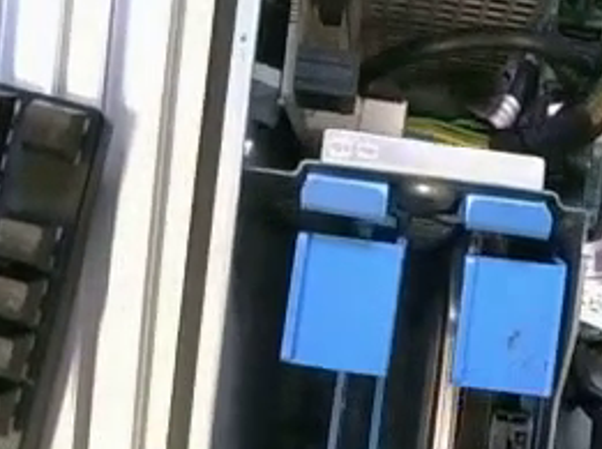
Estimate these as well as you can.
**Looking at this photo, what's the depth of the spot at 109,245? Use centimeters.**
34.8cm

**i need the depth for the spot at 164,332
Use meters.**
0.342m

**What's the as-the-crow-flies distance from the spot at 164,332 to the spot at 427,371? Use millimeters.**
159mm

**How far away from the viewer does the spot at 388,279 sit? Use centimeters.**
17.9cm

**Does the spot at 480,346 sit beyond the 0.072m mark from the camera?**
yep

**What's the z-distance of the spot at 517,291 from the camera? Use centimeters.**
17.9cm

